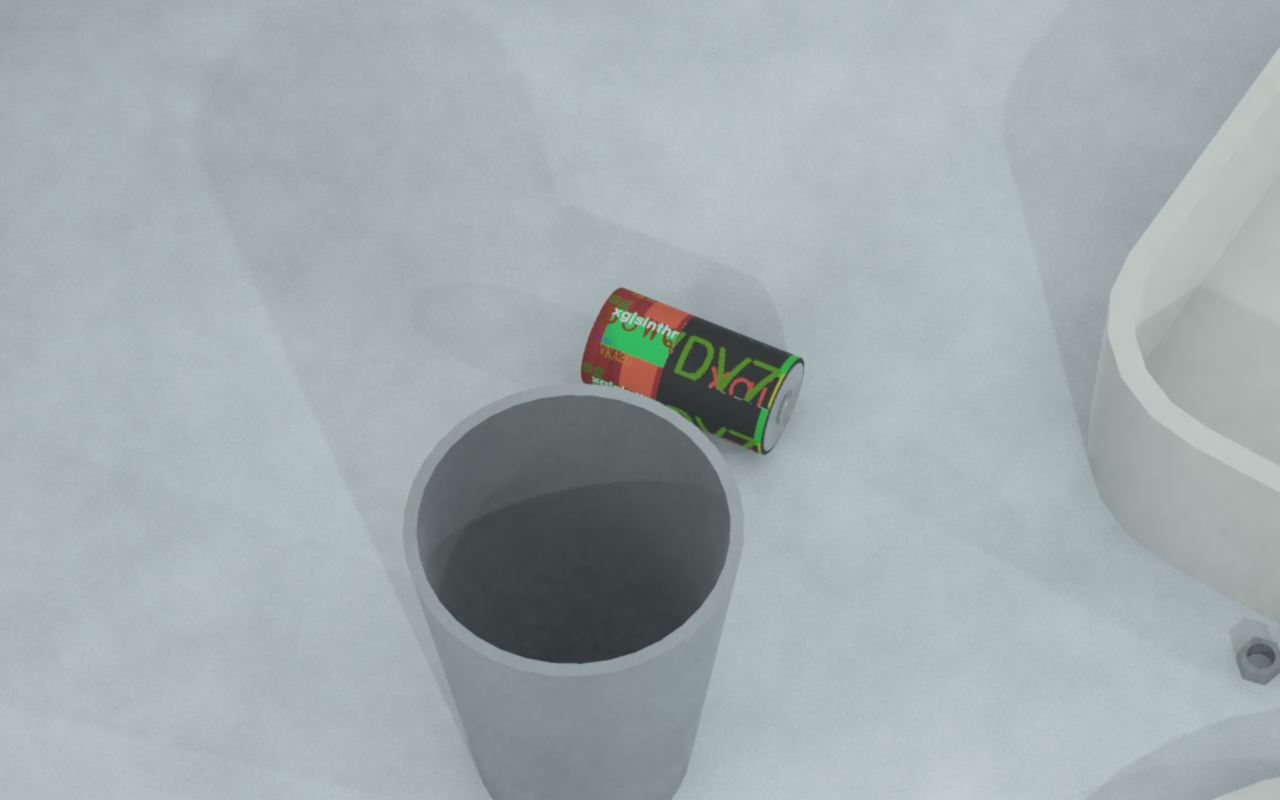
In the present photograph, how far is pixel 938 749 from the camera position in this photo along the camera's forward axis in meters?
0.894

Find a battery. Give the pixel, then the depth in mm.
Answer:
[694, 369], 924 mm

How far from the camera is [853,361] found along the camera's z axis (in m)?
0.954

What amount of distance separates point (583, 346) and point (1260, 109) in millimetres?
180

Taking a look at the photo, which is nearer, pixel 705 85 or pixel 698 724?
pixel 698 724

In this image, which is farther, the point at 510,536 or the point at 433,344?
the point at 433,344

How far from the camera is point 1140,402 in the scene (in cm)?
88.3

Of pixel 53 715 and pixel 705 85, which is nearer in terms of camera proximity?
pixel 53 715

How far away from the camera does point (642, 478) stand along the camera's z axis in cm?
84.7

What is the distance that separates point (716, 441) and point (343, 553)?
3.84 inches

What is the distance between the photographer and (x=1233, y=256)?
968mm

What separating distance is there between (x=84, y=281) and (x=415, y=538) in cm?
19.5

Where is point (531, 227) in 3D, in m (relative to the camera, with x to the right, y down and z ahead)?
(-0.028, -0.045, 0.978)

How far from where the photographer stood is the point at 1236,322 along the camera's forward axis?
37.66 inches

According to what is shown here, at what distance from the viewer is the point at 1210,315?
3.142ft

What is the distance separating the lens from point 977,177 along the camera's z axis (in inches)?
38.81

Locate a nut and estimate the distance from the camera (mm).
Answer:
(1262, 649), 905 mm

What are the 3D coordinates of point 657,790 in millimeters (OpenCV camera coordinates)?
(4, 90, 870)

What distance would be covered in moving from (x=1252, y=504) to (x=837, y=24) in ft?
0.674
